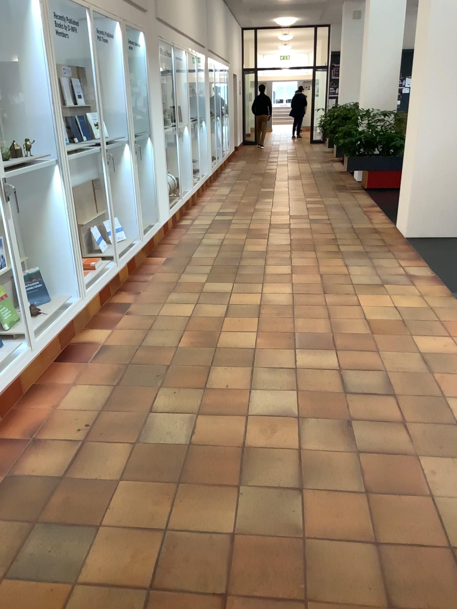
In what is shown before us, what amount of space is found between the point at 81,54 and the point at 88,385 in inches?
119

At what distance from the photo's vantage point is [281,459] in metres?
2.22

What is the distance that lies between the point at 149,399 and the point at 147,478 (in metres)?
0.61

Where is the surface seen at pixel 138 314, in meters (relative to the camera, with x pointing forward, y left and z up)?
(3.78, 0.67, -0.12)

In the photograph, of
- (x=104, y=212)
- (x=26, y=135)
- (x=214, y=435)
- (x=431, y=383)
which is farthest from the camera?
(x=104, y=212)

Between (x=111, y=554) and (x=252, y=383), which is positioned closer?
(x=111, y=554)

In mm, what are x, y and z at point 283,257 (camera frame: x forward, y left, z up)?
(4980, -547, 402)

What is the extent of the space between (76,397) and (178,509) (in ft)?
3.39

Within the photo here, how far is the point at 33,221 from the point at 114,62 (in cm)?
226

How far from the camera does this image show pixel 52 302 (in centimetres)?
343

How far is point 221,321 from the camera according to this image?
3.64 metres

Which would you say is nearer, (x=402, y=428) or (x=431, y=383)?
(x=402, y=428)

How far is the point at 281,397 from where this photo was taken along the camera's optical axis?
269cm

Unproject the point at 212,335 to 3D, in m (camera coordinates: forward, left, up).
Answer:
(3.42, 0.11, -0.25)

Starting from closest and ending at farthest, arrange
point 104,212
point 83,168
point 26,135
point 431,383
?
point 431,383 < point 26,135 < point 83,168 < point 104,212

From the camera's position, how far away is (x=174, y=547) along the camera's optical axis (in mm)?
1786

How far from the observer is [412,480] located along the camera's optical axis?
6.80 ft

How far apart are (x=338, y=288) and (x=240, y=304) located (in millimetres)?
863

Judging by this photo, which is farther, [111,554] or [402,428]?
[402,428]

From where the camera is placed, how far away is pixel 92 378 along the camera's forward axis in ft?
9.56

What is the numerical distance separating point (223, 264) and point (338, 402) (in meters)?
2.44

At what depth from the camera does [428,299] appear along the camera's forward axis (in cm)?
392

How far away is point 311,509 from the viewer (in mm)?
1938
